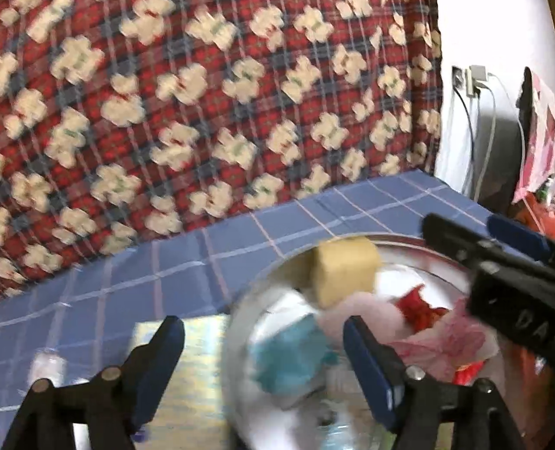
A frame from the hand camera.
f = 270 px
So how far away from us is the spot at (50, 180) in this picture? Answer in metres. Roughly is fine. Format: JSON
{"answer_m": 0.29}
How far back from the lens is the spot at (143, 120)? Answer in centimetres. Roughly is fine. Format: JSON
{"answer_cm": 33}
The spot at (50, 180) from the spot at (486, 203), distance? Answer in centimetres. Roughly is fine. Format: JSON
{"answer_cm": 103}
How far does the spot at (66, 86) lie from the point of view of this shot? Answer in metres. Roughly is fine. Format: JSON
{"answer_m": 0.24}
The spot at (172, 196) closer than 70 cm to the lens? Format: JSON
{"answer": true}
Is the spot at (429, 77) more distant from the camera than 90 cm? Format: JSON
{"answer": false}
